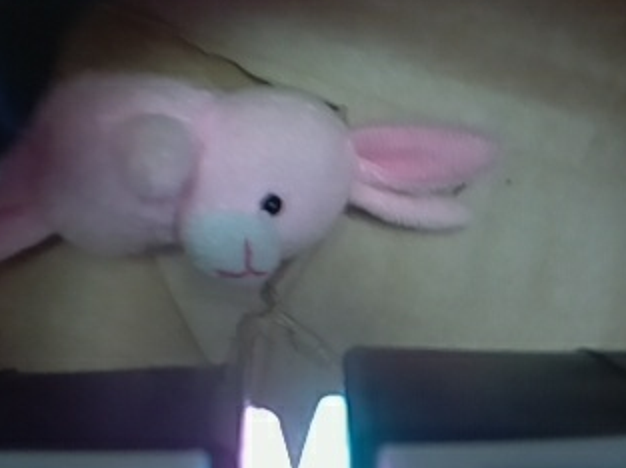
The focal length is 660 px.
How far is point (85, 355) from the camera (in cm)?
15.7
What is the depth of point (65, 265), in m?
0.16
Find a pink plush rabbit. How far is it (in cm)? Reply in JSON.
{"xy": [199, 177], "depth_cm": 11.9}
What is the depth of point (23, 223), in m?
0.13
